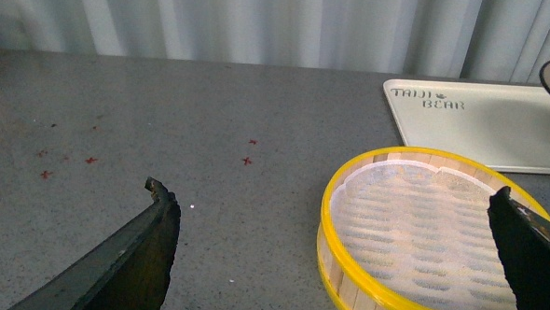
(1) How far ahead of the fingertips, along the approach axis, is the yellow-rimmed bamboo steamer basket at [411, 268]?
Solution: 6.0in from the fingertips.
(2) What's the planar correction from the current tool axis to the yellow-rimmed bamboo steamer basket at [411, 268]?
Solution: Shift 3.8in to the right and 8.3in down.
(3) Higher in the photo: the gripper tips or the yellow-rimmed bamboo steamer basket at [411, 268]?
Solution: In the photo, the gripper tips appear higher than the yellow-rimmed bamboo steamer basket at [411, 268].
